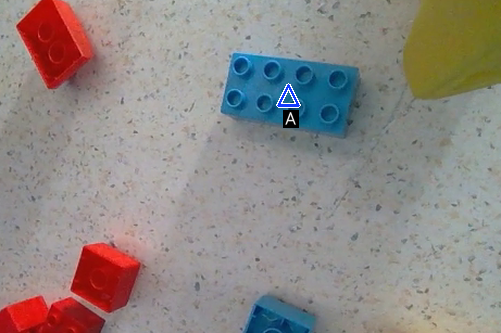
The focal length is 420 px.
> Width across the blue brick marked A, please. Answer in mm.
Roughly 32 mm.
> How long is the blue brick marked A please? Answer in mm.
Around 63 mm, longest side.
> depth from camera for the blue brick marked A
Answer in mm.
The depth is 208 mm.
